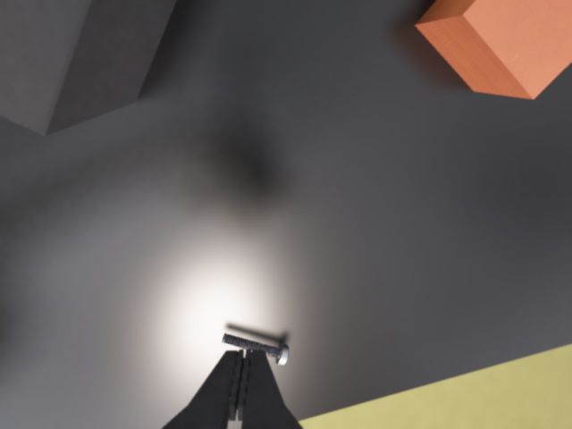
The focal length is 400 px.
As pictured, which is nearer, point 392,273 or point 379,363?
point 392,273

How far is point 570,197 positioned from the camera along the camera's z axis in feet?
0.70

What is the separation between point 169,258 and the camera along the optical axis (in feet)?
0.67

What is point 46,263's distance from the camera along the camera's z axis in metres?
0.20

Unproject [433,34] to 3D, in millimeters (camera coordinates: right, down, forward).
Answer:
(62, -76, 168)

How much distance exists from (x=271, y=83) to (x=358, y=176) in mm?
61

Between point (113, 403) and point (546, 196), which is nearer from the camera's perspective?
point (546, 196)

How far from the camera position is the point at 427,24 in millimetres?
164

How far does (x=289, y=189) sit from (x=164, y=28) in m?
0.09

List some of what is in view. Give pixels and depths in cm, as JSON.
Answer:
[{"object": "cube", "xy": [502, 42], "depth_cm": 14.0}, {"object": "bolt", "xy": [253, 344], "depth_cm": 22.1}]

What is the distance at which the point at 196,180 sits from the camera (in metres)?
0.19

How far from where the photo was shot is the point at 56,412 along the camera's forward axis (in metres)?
0.23

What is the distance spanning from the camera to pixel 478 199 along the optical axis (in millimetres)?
208

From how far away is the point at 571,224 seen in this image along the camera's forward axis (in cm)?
21.9

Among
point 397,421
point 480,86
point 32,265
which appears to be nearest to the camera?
point 480,86

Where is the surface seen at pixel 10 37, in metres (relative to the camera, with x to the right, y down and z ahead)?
(-0.062, -0.040, 0.089)

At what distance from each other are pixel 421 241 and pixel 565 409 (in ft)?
5.17
